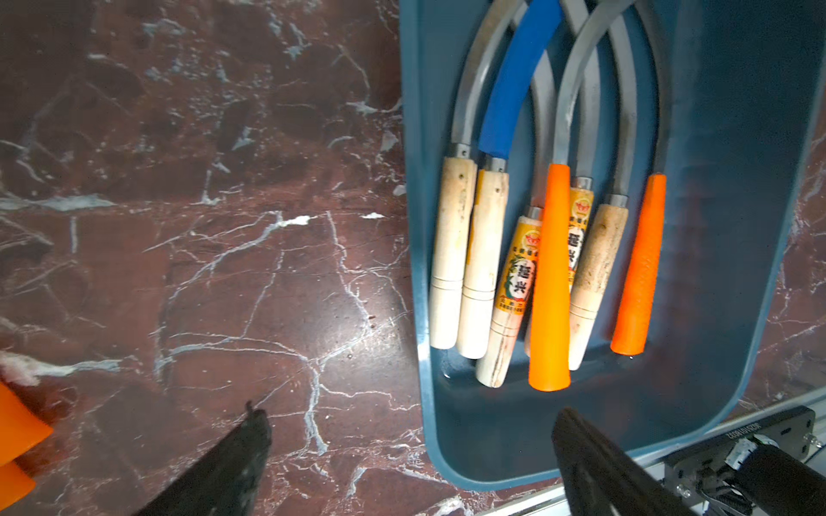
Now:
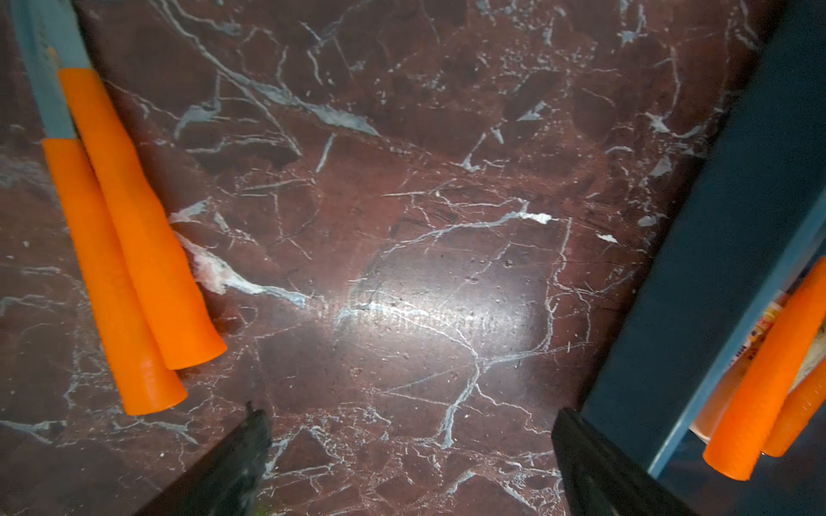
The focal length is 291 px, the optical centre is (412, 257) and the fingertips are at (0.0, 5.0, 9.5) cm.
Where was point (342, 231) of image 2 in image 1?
[121, 294]
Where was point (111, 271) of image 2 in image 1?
out of view
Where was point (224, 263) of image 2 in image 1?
[27, 358]
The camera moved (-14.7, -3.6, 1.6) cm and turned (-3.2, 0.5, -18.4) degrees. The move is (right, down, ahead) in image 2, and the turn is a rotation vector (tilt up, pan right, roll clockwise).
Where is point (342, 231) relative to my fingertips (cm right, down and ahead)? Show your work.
In image 1: (121, 294)
Lens distortion: small
With the camera's turn undone = (121, 294) rotated by (3.2, -0.5, 18.4) degrees = (121, 183)
Parallax in x = 121 - 342 = -221 px
Pixels from centre = 121 - 412 = -291 px
Depth = (focal length * move right - pixels from centre * move ahead) / parallax = (291 * (-14.7) - (-291) * 1.6) / (-221) = (-4277.7 - (-465.6)) / (-221) = -3812.1 / (-221) = 17.2 cm
Right of the camera = (x - centre x) * depth / focal length = (342 - 412) * 17.2 / 291 = -4.1 cm
Down from the camera = (y - centre y) * depth / focal length = (231 - 257) * 17.2 / 291 = -1.5 cm
From the fingertips = (right, down, depth) - fingertips = (-4.1, -1.5, 17.2) - (0.0, 5.0, 9.5) = (-4.1, -6.5, 7.7) cm
Would closing now pinch that exact spot? no
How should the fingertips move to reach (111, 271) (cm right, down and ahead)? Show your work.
In image 1: out of view, so can't triangulate
Depth ≈ 15.6 cm
Right of the camera ≈ -16.3 cm
Down from the camera ≈ 0.7 cm
From the fingertips = (right, down, depth) - fingertips = (-16.3, 0.7, 15.6) - (0.0, 5.0, 9.5) = (-16.3, -4.3, 6.1) cm
Would closing now pinch that exact spot? no
